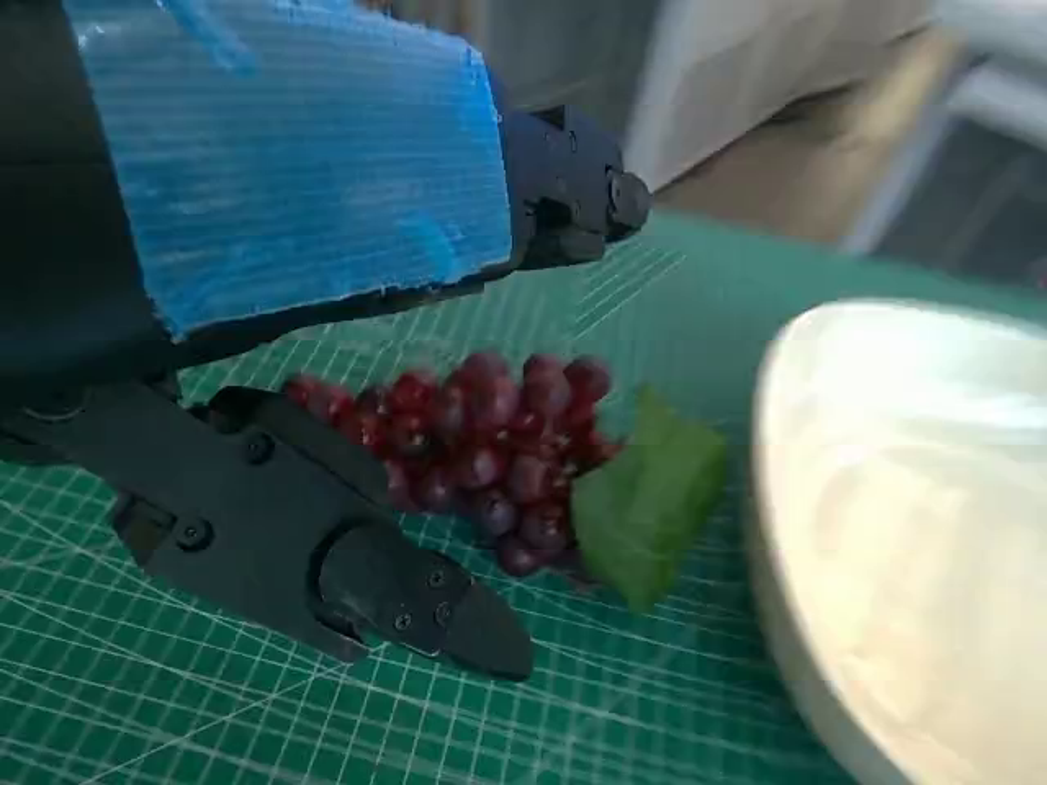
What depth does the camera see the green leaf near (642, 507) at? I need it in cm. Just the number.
20.6
